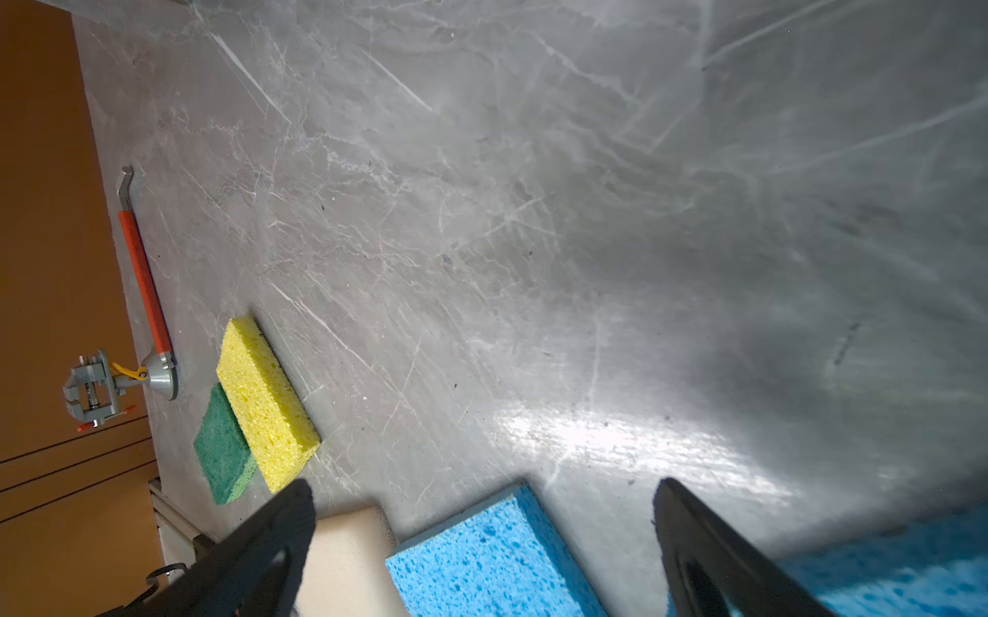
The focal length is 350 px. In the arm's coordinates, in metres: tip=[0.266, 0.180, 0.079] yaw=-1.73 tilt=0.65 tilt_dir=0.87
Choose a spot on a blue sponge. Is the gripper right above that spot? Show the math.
Blue sponge: at (492, 562)
Going straight down, the gripper lands at: (572, 405)
Offset right in the picture ≈ -0.033 m
Offset up in the picture ≈ -0.079 m
Picture right, in the arm's axes = (cos(yaw), sin(yaw)) = (cos(-1.73), sin(-1.73)) = (-0.159, -0.987)
Picture up, in the arm's axes = (-sin(yaw), cos(yaw)) = (0.987, -0.159)
Move = offset right × picture right + offset up × picture up = -0.033 × (-0.159, -0.987) + (-0.079) × (0.987, -0.159) = (-0.073, 0.045) m
Goal = tip + move = (0.266, 0.180) + (-0.073, 0.045) = (0.193, 0.225) m
Length of the move = √((-0.073)² + 0.045²) = 0.086 m
Lined up (within 0.02 m)? 0.086 ≥ 0.02, so no
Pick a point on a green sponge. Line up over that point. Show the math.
Green sponge: at (228, 464)
Going straight down, the gripper lands at: (572, 405)
Offset right in the picture ≈ -0.322 m
Offset up in the picture ≈ -0.126 m
Picture right, in the arm's axes = (cos(yaw), sin(yaw)) = (cos(-1.73), sin(-1.73)) = (-0.159, -0.987)
Picture up, in the arm's axes = (-sin(yaw), cos(yaw)) = (0.987, -0.159)
Move = offset right × picture right + offset up × picture up = -0.322 × (-0.159, -0.987) + (-0.126) × (0.987, -0.159) = (-0.073, 0.338) m
Goal = tip + move = (0.266, 0.180) + (-0.073, 0.338) = (0.193, 0.518) m
Length of the move = √((-0.073)² + 0.338²) = 0.346 m
Lined up to begin with (within 0.02 m)? 0.346 ≥ 0.02, so no
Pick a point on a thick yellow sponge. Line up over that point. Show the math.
Thick yellow sponge: at (276, 425)
Going straight down, the gripper lands at: (572, 405)
Offset right in the picture ≈ -0.229 m
Offset up in the picture ≈ -0.065 m
Picture right, in the arm's axes = (cos(yaw), sin(yaw)) = (cos(-1.73), sin(-1.73)) = (-0.159, -0.987)
Picture up, in the arm's axes = (-sin(yaw), cos(yaw)) = (0.987, -0.159)
Move = offset right × picture right + offset up × picture up = -0.229 × (-0.159, -0.987) + (-0.065) × (0.987, -0.159) = (-0.028, 0.236) m
Goal = tip + move = (0.266, 0.180) + (-0.028, 0.236) = (0.238, 0.416) m
Length of the move = √((-0.028)² + 0.236²) = 0.238 m
Lined up to begin with (within 0.02 m)? 0.238 ≥ 0.02, so no
